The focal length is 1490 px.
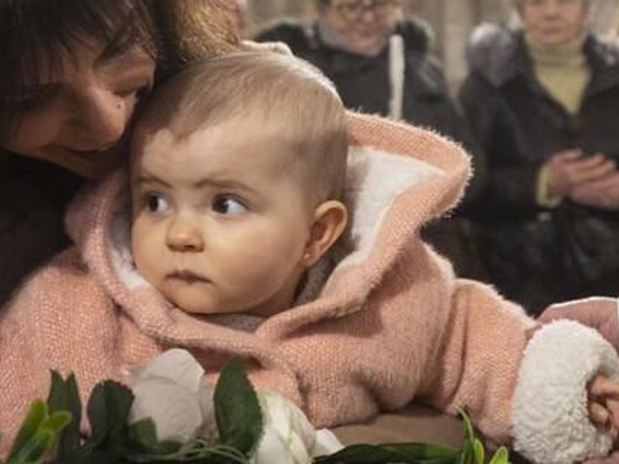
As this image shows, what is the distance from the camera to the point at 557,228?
3986mm

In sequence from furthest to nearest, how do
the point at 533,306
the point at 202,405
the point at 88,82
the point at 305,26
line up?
the point at 305,26
the point at 533,306
the point at 88,82
the point at 202,405

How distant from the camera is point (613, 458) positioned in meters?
1.63

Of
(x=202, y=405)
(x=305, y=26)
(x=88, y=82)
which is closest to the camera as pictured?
(x=202, y=405)

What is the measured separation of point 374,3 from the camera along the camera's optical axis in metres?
4.18

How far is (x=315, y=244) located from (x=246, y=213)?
0.13 metres

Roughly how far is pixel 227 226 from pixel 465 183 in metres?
0.30

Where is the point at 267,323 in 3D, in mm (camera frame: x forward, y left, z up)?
(1604, 45, -98)

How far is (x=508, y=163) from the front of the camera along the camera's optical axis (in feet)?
13.3

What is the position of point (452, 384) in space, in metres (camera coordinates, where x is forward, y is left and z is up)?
(1.70, -0.16, -0.17)

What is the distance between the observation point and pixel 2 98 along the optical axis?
4.71ft

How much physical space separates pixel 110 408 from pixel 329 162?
727mm

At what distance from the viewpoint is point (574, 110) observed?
161 inches

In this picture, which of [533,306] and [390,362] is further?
[533,306]

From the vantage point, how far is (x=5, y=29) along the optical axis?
1409 mm

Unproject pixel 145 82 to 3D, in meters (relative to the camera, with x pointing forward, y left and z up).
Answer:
(1.57, 0.17, 0.16)

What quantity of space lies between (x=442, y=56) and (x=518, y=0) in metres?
4.28

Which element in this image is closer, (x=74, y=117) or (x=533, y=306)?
(x=74, y=117)

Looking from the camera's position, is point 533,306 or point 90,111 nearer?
point 90,111

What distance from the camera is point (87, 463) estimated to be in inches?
36.5

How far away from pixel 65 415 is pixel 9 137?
624mm

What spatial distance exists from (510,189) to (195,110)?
8.15ft

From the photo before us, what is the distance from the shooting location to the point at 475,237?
153 inches
